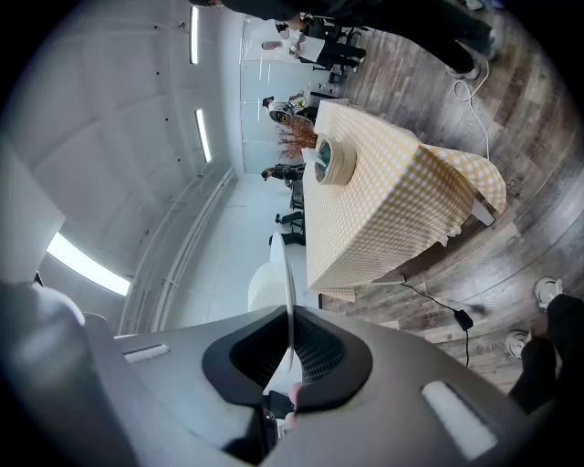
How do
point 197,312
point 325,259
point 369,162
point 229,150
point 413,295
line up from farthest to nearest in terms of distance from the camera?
point 229,150, point 197,312, point 413,295, point 325,259, point 369,162

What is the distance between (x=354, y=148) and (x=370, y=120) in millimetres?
99

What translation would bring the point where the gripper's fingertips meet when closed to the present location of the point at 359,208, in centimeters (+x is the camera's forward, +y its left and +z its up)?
(22.8, -17.9, 12.8)

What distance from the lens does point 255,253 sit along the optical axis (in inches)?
114.24

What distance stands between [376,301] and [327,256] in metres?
1.00

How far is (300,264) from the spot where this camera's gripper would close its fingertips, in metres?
2.82

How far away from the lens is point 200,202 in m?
3.34

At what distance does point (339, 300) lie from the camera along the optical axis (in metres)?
1.83

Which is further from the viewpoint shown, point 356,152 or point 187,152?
point 187,152

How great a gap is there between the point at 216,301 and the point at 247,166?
3805mm

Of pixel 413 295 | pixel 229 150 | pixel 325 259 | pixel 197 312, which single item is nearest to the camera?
pixel 325 259

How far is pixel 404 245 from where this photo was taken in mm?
379

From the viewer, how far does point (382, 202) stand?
0.821 feet

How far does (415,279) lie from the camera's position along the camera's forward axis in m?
0.74

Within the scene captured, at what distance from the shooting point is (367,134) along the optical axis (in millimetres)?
290

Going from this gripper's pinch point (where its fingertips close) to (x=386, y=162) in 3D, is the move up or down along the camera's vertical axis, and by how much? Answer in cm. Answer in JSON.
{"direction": "up", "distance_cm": 20.5}

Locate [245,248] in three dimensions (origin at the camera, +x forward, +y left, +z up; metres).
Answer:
(2.923, 1.062, -0.251)

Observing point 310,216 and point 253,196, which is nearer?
point 310,216

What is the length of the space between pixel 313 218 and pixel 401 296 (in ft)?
2.93

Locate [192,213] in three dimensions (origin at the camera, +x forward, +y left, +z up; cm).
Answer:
(309.5, 263.3, 60.5)

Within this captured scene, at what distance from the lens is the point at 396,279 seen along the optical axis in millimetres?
820

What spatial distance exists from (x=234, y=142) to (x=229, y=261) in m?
3.26

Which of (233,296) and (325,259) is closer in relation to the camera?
(325,259)

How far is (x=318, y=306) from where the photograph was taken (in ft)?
7.97

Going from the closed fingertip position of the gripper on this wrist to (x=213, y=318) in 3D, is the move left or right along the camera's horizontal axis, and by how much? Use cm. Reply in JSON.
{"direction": "left", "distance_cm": 142.3}

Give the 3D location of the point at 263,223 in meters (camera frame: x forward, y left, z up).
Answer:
(3.383, 0.755, 0.351)

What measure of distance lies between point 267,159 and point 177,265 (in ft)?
11.71
